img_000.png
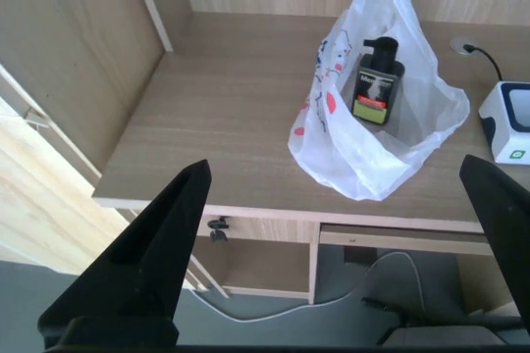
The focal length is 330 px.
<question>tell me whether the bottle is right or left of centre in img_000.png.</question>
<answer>Right.</answer>
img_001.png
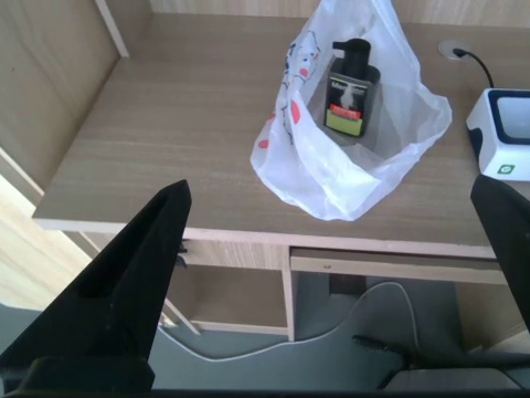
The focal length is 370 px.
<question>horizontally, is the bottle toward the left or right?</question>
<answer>Right.</answer>
